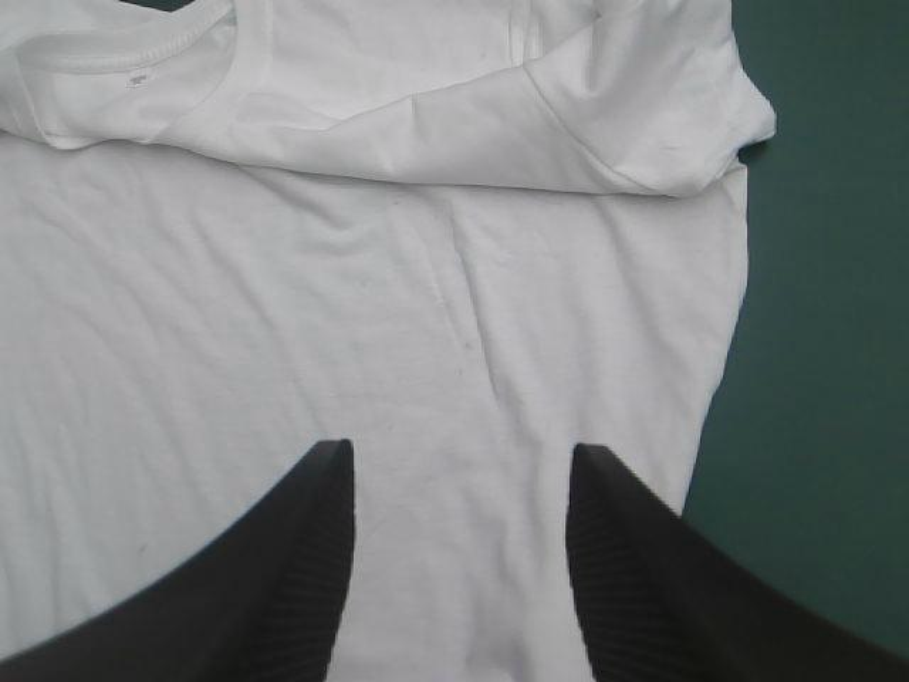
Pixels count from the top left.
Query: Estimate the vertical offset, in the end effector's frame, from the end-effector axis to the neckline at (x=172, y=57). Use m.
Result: Up: 0.063 meters
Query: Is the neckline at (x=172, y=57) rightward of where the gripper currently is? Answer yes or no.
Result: No
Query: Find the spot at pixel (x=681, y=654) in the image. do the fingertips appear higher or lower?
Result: Higher
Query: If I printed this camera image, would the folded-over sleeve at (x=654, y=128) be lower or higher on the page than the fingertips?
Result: Higher
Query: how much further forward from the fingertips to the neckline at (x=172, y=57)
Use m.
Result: Approximately 0.388 meters
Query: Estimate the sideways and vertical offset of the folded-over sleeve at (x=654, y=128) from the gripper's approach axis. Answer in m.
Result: Right: 0.105 meters; up: 0.030 meters
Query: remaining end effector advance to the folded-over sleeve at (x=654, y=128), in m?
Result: Approximately 0.282 meters
